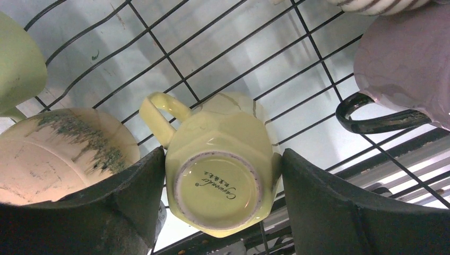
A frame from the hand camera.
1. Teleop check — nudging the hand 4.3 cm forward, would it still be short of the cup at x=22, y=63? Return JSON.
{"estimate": true}
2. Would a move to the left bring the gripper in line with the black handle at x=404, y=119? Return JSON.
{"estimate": false}
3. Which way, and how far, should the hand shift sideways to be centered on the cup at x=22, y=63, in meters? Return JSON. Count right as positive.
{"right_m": -0.157}
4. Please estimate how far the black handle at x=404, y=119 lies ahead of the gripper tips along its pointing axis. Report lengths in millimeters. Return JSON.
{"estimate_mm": 14}
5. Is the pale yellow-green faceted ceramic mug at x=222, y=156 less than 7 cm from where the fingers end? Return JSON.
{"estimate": true}
